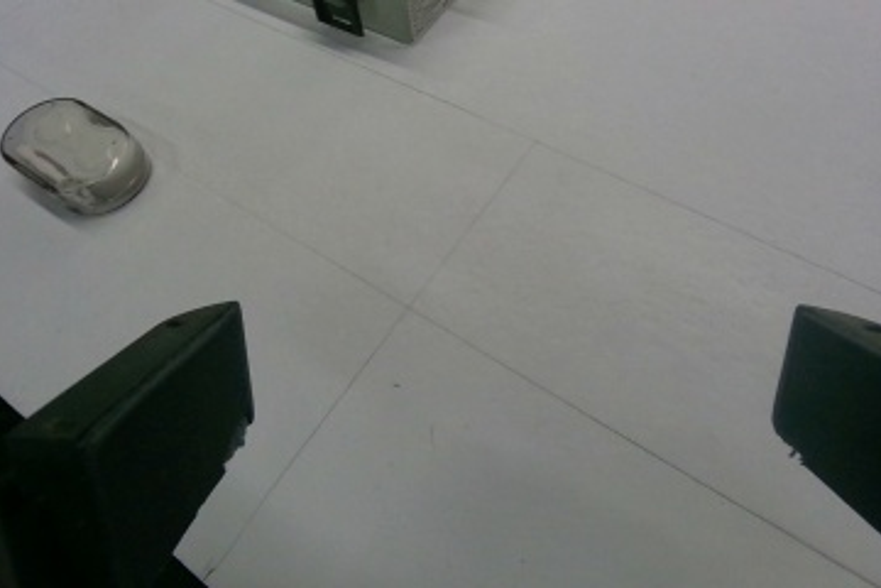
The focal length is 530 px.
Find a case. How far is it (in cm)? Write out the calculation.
Location: (74, 153)
Endpoints: (51, 191), (105, 116)
Apparent size = sqrt((105 - 51)^2 + (191 - 116)^2) = 92 px
Real size: about 4.1 cm
Depth = focal length * real size / apparent size = 530 * 4.1 / 92 = 23.6 cm
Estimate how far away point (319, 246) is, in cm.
21.4
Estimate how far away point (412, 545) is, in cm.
16.2
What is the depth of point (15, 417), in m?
0.190
